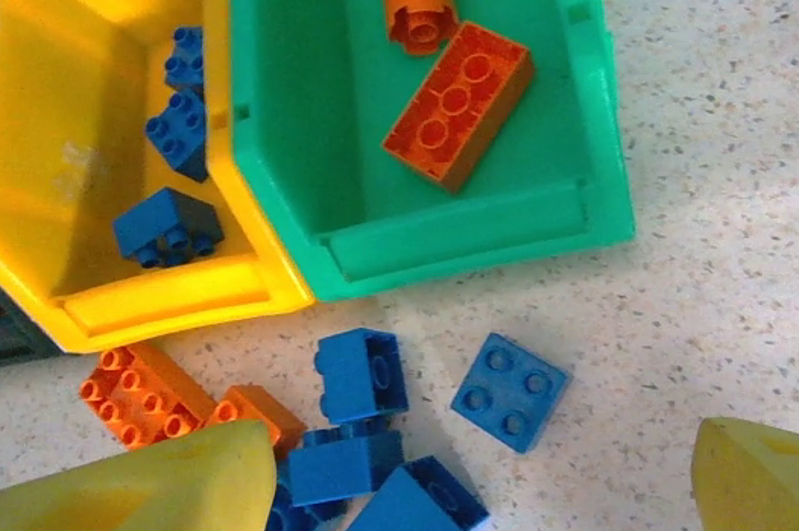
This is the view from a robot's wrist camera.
### To increase the gap between the blue brick at (509,392) and the small blue lego at (172,228) by moving only the blue brick at (509,392), do I sweep it right or left in the image? Return JSON.
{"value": "right"}

### If you traced a finger across the picture starting from its right side, would it hit the blue brick at (509,392) after the small blue lego at (172,228)? Return JSON.
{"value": "no"}

### Reading the image line by line, starting at the top like a page of text, which of the orange-red lego at (482,73) or the small blue lego at (172,228) comes earlier? Return JSON.
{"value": "the orange-red lego"}

